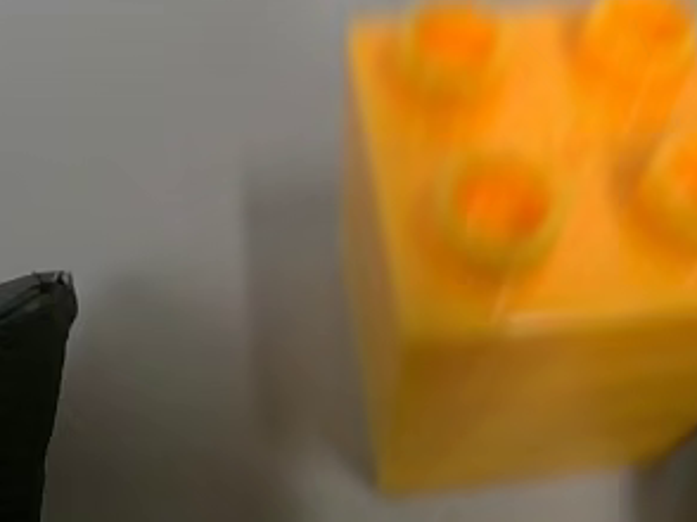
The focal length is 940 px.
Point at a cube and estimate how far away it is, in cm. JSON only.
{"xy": [565, 236], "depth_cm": 7.1}
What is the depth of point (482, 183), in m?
0.071
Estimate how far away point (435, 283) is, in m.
0.070
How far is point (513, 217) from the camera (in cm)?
7.0
